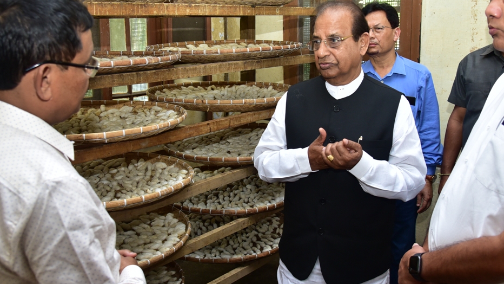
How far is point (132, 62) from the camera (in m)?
1.96
